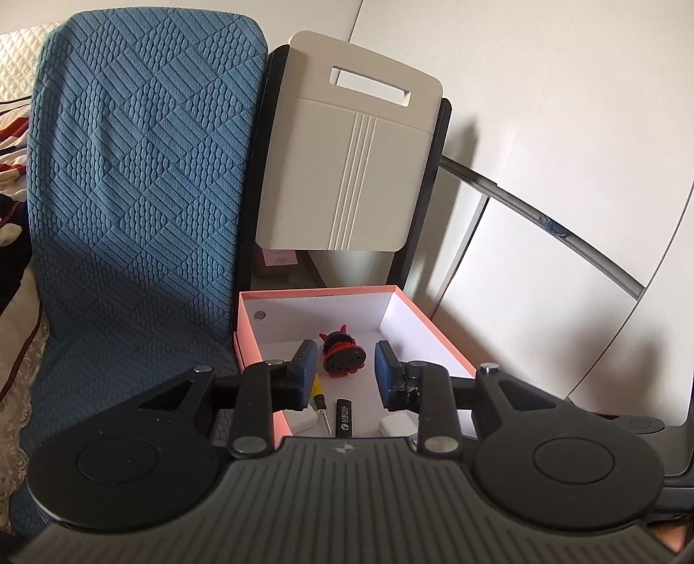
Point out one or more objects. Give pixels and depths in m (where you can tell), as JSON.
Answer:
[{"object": "screwdriver", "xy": [319, 397]}, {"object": "box", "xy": [433, 334], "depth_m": 0.530}, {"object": "black stick", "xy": [344, 418], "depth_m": 0.448}, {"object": "toy", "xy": [342, 357], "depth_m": 0.512}]

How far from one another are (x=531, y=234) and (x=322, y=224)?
1.236 ft

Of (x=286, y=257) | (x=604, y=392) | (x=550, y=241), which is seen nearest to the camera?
(x=604, y=392)

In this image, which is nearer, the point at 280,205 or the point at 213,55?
the point at 213,55

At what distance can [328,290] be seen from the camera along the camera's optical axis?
0.558 metres

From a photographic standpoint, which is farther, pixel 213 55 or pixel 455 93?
pixel 455 93

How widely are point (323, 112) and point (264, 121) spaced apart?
93mm

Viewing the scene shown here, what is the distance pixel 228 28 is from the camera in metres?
0.323

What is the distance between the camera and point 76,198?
1.103 feet

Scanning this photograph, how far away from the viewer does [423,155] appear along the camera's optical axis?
0.555m

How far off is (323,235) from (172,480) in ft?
1.647

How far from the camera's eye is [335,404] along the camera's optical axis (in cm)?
47.9

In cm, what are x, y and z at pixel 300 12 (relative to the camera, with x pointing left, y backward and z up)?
(19.8, -113.0, 117.3)

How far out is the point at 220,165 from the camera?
40.9 centimetres

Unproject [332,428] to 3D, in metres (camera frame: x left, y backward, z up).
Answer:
(0.017, -0.435, -0.234)

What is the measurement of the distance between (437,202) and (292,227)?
1.239ft

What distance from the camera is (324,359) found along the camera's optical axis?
51.5cm

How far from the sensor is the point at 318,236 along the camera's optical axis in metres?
0.532
